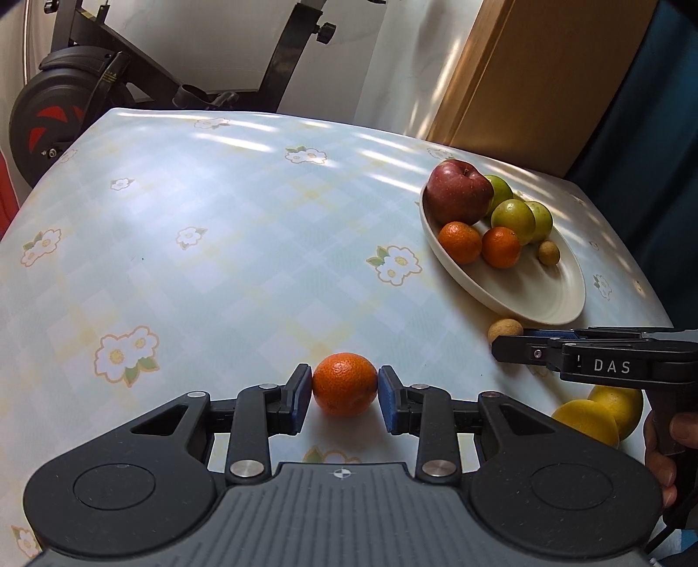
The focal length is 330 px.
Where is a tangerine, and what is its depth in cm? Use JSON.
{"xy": [345, 384], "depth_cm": 14.1}
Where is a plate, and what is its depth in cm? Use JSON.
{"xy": [563, 301], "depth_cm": 26.9}
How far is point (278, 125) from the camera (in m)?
0.363
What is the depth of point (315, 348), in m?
0.198
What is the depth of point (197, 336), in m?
0.183
